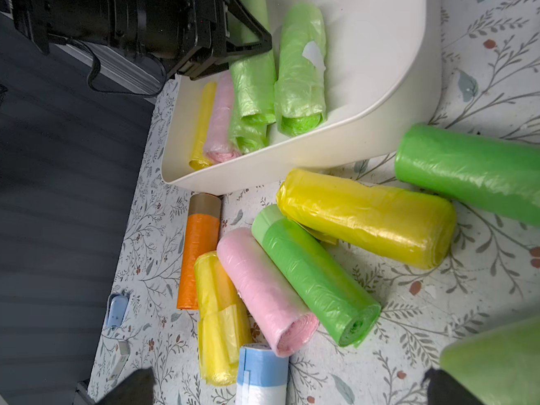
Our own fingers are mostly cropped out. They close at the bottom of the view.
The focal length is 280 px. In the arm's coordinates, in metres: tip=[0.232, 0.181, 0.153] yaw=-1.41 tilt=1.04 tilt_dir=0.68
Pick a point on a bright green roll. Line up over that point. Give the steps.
Bright green roll: pixel (341, 303)
Going straight down, the gripper lands at: (424, 368)
Gap right in the picture ≈ -0.038 m
Gap up in the picture ≈ 0.041 m
Picture right, in the arm's axes = (cos(yaw), sin(yaw)) = (cos(-1.41), sin(-1.41)) = (0.160, -0.987)
Picture up, in the arm's axes = (-sin(yaw), cos(yaw)) = (0.987, 0.160)
Move = gap right × picture right + gap up × picture up = -0.038 × (0.160, -0.987) + 0.041 × (0.987, 0.160) = (0.034, 0.044) m
Target = tip + move = (0.232, 0.181) + (0.034, 0.044) = (0.266, 0.225) m
Distance to move = √(0.034² + 0.044²) = 0.056 m
Already lined up (within 0.02 m)? 0.056 ≥ 0.02, so no
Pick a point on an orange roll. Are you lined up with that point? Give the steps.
Orange roll: pixel (202, 235)
Going straight down, the gripper lands at: (424, 368)
Gap right in the picture ≈ -0.250 m
Gap up in the picture ≈ 0.142 m
Picture right, in the arm's axes = (cos(yaw), sin(yaw)) = (cos(-1.41), sin(-1.41)) = (0.160, -0.987)
Picture up, in the arm's axes = (-sin(yaw), cos(yaw)) = (0.987, 0.160)
Move = gap right × picture right + gap up × picture up = -0.250 × (0.160, -0.987) + 0.142 × (0.987, 0.160) = (0.100, 0.269) m
Target = tip + move = (0.232, 0.181) + (0.100, 0.269) = (0.332, 0.450) m
Distance to move = √(0.100² + 0.269²) = 0.287 m
Lined up (within 0.02 m)? 0.287 ≥ 0.02, so no
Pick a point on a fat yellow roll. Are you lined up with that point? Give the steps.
Fat yellow roll: pixel (396, 221)
Going straight down, the gripper lands at: (424, 368)
Gap right in the picture ≈ 0.010 m, ignoring height (the point only appears left of the landing spot because of the viewpoint)
Gap up in the picture ≈ 0.088 m
Picture right, in the arm's axes = (cos(yaw), sin(yaw)) = (cos(-1.41), sin(-1.41)) = (0.160, -0.987)
Picture up, in the arm's axes = (-sin(yaw), cos(yaw)) = (0.987, 0.160)
Move = gap right × picture right + gap up × picture up = 0.010 × (0.160, -0.987) + 0.088 × (0.987, 0.160) = (0.088, 0.004) m
Target = tip + move = (0.232, 0.181) + (0.088, 0.004) = (0.320, 0.185) m
Distance to move = √(0.088² + 0.004²) = 0.088 m
Lined up (within 0.02 m)? 0.088 ≥ 0.02, so no
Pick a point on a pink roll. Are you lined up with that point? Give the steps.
Pink roll: pixel (286, 321)
Going straight down, the gripper lands at: (424, 368)
Gap right in the picture ≈ -0.089 m
Gap up in the picture ≈ 0.031 m
Picture right, in the arm's axes = (cos(yaw), sin(yaw)) = (cos(-1.41), sin(-1.41)) = (0.160, -0.987)
Picture up, in the arm's axes = (-sin(yaw), cos(yaw)) = (0.987, 0.160)
Move = gap right × picture right + gap up × picture up = -0.089 × (0.160, -0.987) + 0.031 × (0.987, 0.160) = (0.016, 0.093) m
Target = tip + move = (0.232, 0.181) + (0.016, 0.093) = (0.248, 0.274) m
Distance to move = √(0.016² + 0.093²) = 0.094 m
Lined up (within 0.02 m)? 0.094 ≥ 0.02, so no
